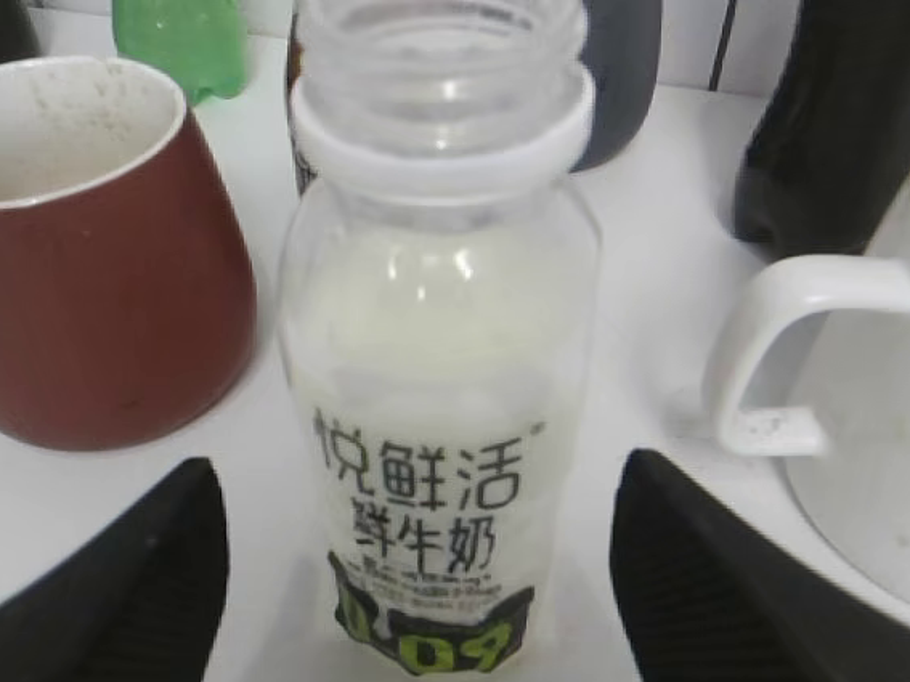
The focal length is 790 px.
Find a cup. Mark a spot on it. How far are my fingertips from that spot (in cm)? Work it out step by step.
Where the fingertips would meet: at (422, 521), depth ≈ 12.1 cm
Cup: at (85, 288), depth ≈ 18.3 cm
Ahead = object depth - fingertip depth = 18.3 - 12.1 = 6.2 cm
Right of the fingertips ≈ -7.8 cm
Down from the fingertips ≈ -4.1 cm
Distance = √(ahead² + right² + down²) = √(6.2² + (-7.8)² + (-4.1)²) = 10.8 cm
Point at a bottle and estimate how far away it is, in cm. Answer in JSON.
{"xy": [438, 268], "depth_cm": 10.5}
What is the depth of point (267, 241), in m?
0.295
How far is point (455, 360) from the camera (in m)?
0.109
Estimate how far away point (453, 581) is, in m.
0.140
